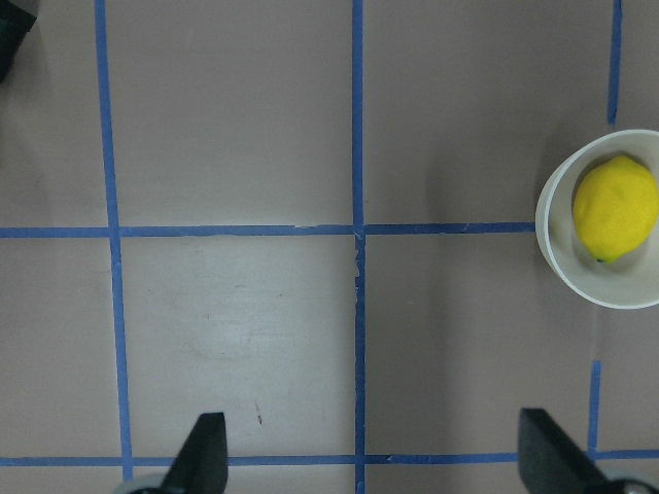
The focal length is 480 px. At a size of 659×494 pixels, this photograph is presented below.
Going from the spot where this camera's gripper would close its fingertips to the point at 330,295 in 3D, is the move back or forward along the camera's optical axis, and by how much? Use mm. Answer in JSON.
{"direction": "forward", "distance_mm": 317}

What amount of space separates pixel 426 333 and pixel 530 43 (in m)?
0.296

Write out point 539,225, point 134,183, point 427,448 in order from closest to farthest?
1. point 539,225
2. point 134,183
3. point 427,448

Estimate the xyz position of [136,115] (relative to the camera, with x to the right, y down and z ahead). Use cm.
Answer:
(-18.7, -12.7, 45.6)

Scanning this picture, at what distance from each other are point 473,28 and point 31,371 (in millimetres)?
551

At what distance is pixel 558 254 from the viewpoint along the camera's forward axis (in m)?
0.473

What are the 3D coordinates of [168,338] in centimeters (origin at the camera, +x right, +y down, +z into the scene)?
(-16.5, 9.0, 48.2)

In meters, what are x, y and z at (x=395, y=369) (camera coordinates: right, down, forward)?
(0.065, 0.123, 0.486)

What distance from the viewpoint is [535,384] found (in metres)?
0.488

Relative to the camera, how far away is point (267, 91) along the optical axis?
454 millimetres

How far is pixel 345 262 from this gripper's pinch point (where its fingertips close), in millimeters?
316

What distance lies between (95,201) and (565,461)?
1.520 feet

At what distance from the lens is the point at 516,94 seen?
1.491ft

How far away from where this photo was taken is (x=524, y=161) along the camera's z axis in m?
0.462

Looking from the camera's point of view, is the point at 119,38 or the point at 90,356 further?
the point at 90,356

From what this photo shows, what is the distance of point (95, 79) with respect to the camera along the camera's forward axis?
452mm

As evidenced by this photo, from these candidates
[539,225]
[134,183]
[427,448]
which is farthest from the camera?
[427,448]

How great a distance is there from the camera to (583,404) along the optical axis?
49.1 centimetres

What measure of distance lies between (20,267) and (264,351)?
0.256 meters

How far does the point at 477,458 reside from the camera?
19.59 inches

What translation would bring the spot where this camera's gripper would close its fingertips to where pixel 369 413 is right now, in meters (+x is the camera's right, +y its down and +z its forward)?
(0.026, 0.112, 0.331)

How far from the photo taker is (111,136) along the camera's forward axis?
1.503ft

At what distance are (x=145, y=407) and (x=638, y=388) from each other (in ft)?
1.665

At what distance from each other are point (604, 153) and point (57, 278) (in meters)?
0.537

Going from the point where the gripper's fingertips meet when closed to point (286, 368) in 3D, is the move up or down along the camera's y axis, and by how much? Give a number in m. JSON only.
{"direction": "down", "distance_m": 0.065}
